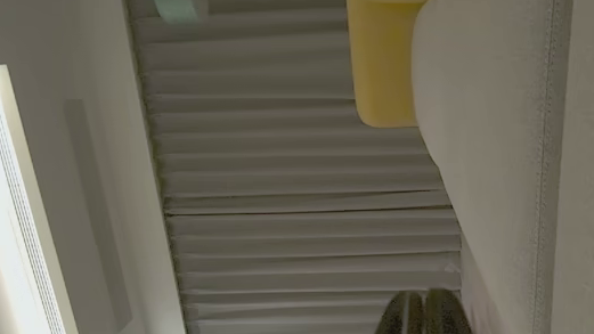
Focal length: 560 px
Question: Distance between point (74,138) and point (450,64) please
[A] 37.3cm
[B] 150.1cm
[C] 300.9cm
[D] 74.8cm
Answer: C

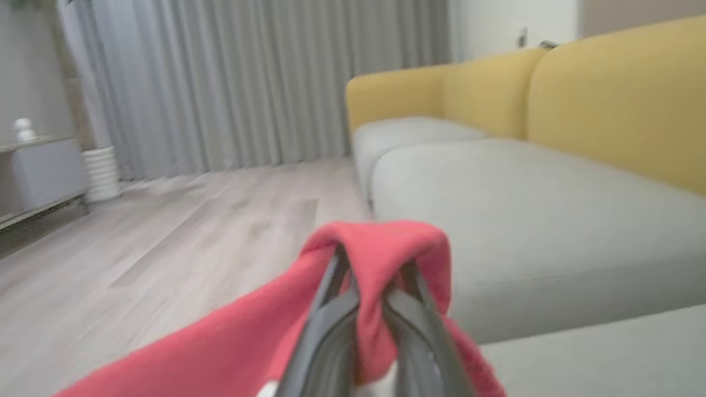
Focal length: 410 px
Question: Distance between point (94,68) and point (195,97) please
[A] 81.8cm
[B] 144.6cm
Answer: A

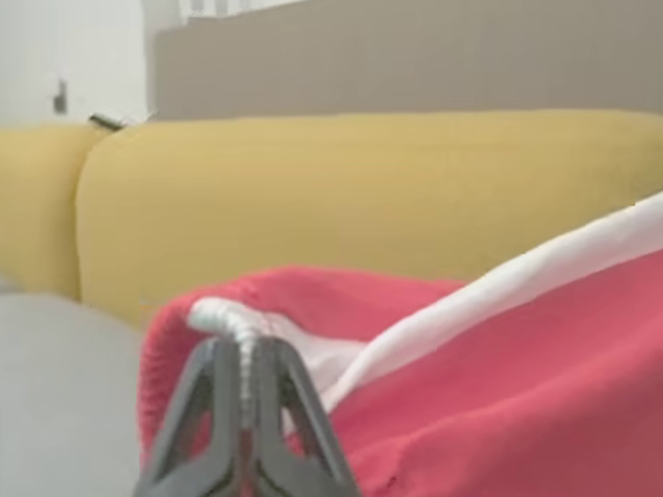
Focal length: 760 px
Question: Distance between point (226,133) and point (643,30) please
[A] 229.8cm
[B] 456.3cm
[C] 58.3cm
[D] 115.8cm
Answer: C

